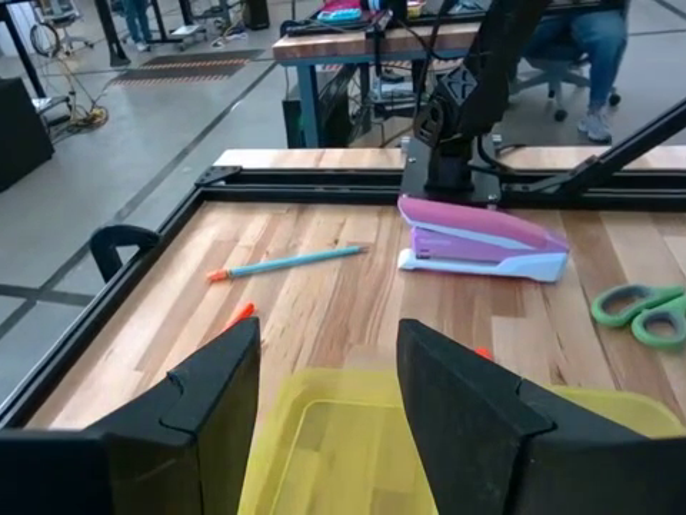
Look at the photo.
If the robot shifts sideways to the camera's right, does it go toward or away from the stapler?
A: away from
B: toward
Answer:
B
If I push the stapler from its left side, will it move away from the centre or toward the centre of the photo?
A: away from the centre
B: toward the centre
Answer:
A
